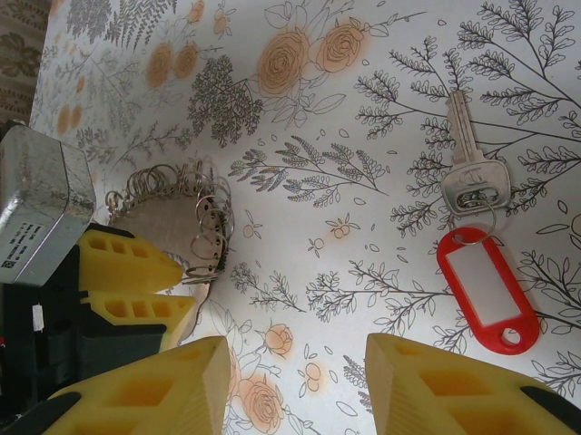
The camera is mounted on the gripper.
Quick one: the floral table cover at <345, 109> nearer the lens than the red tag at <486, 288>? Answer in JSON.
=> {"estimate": false}
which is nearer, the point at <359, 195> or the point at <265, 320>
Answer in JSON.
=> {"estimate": "point at <359, 195>"}
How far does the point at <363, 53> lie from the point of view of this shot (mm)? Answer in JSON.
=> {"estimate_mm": 179}
